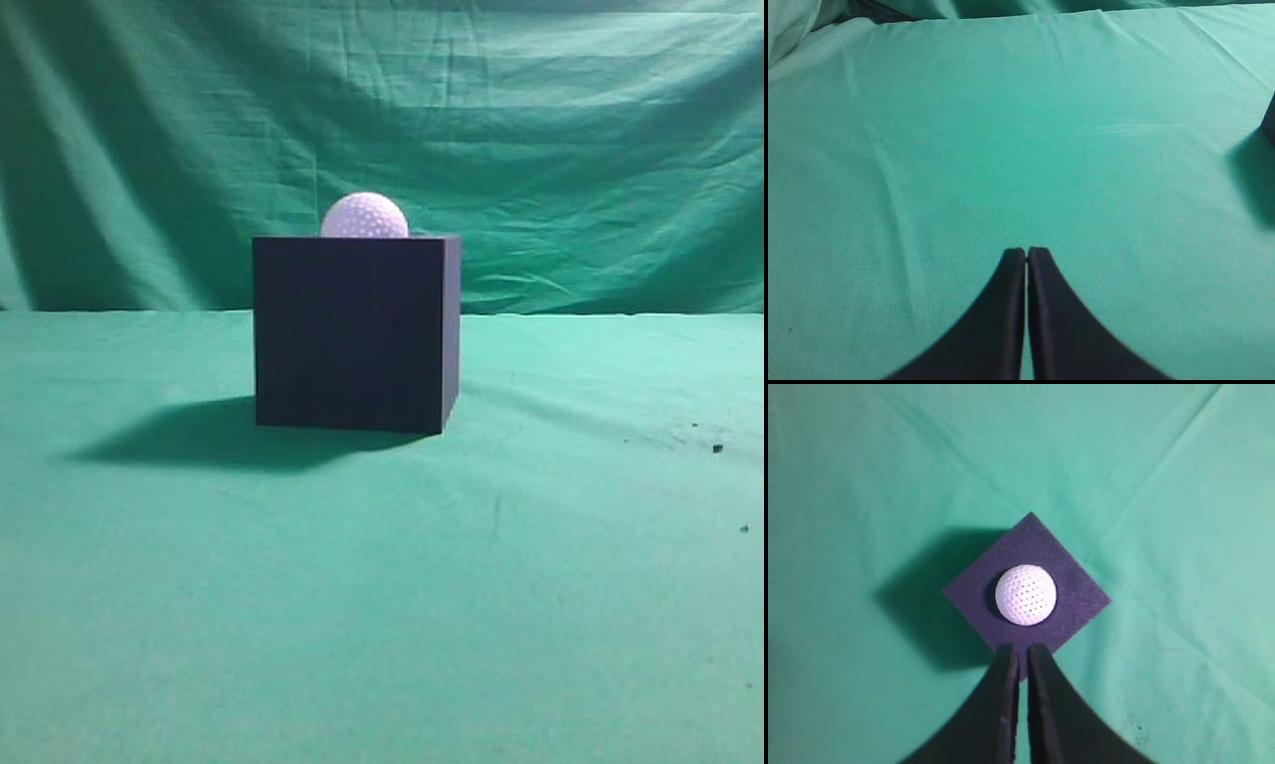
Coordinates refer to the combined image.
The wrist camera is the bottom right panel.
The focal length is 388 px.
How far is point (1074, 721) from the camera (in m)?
0.07
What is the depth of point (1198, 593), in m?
0.34
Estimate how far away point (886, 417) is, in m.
0.37
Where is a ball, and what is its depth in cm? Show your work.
Pixel: (1026, 595)
Edges: (1026, 564), (1026, 626)
Apparent size = 626 - 564 = 62 px
Actual size: about 4.1 cm
Depth = focal length * actual size / apparent size = 388 * 4.1 / 62 = 25.7 cm
